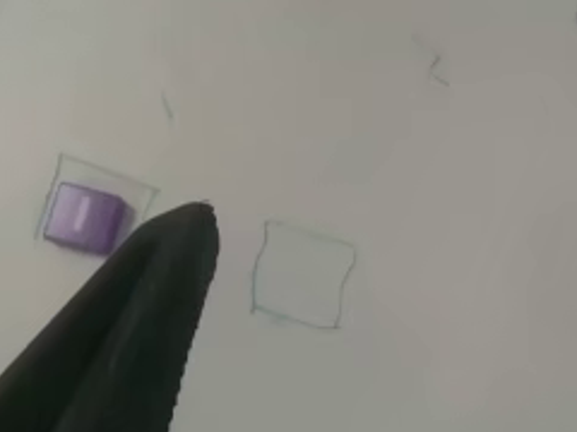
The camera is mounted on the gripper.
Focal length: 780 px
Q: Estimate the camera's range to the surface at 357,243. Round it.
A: Roughly 0.42 m from the viewpoint.
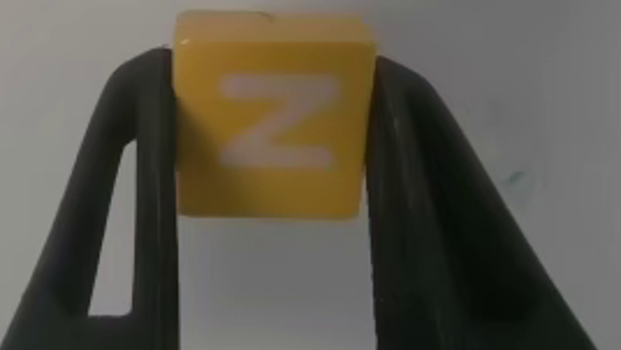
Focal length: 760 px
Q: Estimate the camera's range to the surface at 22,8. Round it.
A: Roughly 0.15 m from the viewpoint.
